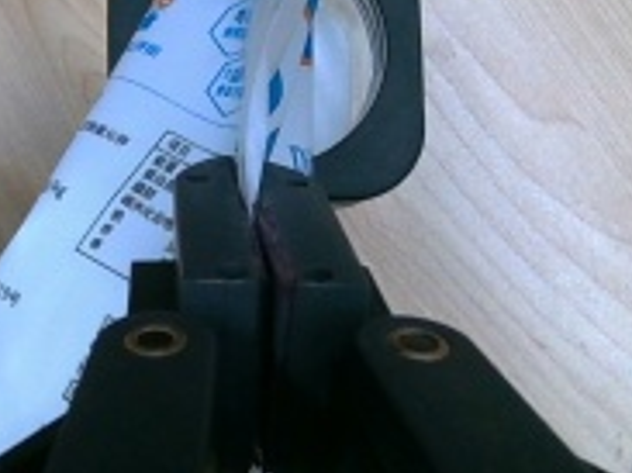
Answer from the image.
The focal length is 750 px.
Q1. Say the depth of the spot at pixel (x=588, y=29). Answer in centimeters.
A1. around 27.2 cm

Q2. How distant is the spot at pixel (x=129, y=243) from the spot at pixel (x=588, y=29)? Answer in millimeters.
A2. around 204 mm

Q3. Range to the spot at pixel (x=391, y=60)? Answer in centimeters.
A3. around 17.8 cm

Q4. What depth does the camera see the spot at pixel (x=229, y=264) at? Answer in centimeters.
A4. around 8.2 cm

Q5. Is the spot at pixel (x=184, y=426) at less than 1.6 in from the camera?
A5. no

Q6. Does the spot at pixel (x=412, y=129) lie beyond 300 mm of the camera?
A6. no

